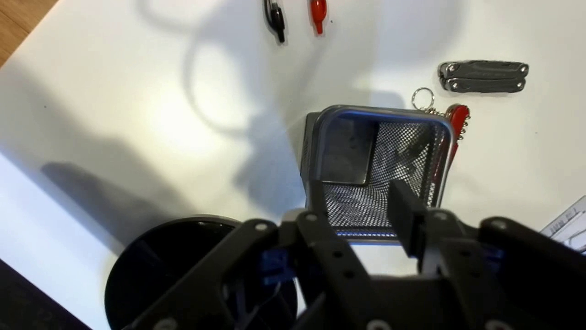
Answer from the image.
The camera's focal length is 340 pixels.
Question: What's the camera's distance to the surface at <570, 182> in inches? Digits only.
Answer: 16.8

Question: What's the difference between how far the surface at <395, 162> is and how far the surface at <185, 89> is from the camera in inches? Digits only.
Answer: 2.0

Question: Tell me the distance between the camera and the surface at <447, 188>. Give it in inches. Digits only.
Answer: 15.6

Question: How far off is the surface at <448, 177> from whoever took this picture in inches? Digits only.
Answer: 15.5

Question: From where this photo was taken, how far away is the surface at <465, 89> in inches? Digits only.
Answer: 13.9

